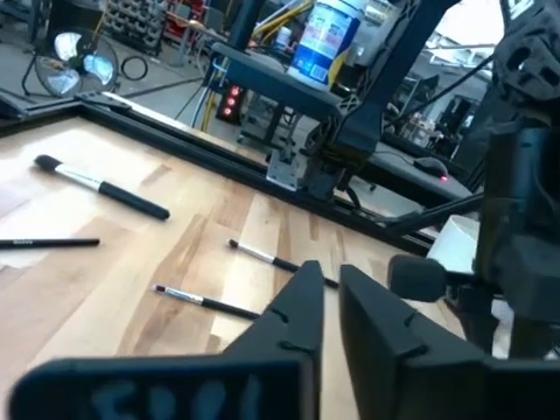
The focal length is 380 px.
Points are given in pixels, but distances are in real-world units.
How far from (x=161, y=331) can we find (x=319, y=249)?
254mm

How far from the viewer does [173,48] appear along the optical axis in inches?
174.85

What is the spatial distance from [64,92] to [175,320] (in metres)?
2.965

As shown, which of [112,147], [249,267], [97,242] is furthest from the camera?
[112,147]

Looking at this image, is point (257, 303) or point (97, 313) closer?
point (97, 313)

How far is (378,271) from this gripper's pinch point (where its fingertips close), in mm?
404

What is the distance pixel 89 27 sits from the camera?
326.9 centimetres

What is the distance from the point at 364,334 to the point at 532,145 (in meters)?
0.245

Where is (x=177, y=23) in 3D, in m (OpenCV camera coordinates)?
(-1.152, -2.108, 4.343)

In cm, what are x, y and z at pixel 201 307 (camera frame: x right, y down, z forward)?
(-6.1, 7.7, 29.9)

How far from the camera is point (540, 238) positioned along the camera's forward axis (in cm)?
24.1

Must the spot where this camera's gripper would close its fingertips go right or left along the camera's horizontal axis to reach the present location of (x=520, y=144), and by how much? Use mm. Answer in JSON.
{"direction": "right", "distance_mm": 154}

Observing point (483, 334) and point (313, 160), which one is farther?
point (313, 160)

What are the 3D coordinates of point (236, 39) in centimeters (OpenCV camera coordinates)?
(-10.2, -40.1, 89.5)

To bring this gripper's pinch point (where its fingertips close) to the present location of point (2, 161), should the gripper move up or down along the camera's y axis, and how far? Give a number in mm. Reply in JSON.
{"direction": "up", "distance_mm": 66}

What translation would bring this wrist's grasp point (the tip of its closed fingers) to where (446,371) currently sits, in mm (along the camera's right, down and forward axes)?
(4, 0, -63)

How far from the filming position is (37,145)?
1.383 ft

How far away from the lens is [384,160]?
2.948 feet

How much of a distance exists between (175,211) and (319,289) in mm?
354

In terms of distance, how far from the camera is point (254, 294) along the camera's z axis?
1.124 feet

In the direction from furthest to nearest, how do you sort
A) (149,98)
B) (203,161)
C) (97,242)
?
(149,98) > (203,161) > (97,242)

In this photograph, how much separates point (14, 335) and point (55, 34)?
325.9 centimetres

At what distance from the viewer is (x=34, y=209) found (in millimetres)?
324

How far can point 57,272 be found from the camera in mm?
273

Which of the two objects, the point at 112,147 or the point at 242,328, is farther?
the point at 112,147

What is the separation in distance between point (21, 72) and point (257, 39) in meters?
2.826

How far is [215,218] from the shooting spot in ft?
1.442
